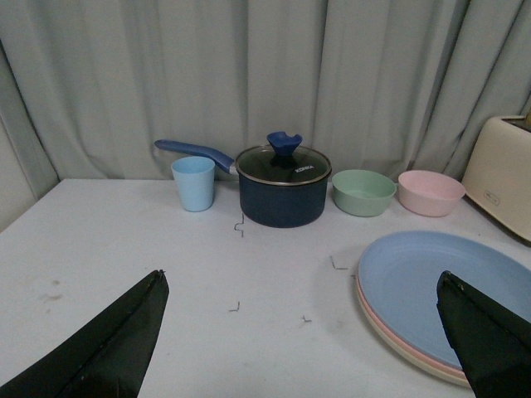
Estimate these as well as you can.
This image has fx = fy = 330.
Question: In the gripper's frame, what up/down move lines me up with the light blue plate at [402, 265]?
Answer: down by 244 mm

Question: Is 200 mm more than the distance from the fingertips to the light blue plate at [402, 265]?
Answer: no

